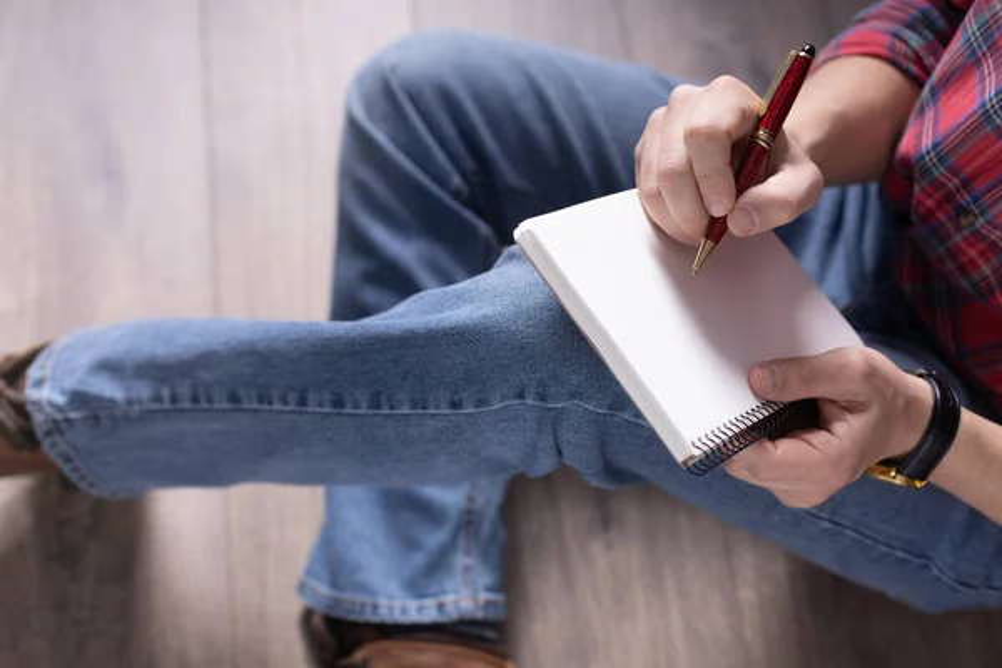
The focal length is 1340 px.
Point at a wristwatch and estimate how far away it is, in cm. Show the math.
Location: (929, 440)
Edge pixels: (900, 485), (952, 388)
Size in the image = sqrt((952 - 900)^2 + (485 - 388)^2) = 110 px
Actual size: about 6.0 cm
Depth = focal length * actual size / size in the image = 1340 * 6.0 / 110 = 73.1 cm
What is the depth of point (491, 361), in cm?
73.5
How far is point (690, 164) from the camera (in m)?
0.671
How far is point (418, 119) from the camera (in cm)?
93.0
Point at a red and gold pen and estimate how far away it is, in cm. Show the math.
Location: (762, 139)
Edge pixels: (693, 274), (809, 44)
Size in the image = sqrt((809 - 693)^2 + (274 - 44)^2) = 258 px
Actual size: about 12.8 cm
Depth = focal length * actual size / size in the image = 1340 * 12.8 / 258 = 66.5 cm
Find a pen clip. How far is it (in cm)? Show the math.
Location: (775, 84)
Edge pixels: (759, 116), (794, 50)
Size in the image = sqrt((794 - 759)^2 + (116 - 50)^2) = 75 px
Actual size: about 3.7 cm
Depth = focal length * actual size / size in the image = 1340 * 3.7 / 75 = 66.1 cm
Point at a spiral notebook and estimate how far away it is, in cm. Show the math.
Location: (685, 321)
Edge pixels: (528, 221), (812, 408)
Size in the image = sqrt((812 - 528)^2 + (408 - 221)^2) = 340 px
Actual size: about 17.2 cm
Depth = focal length * actual size / size in the image = 1340 * 17.2 / 340 = 67.8 cm
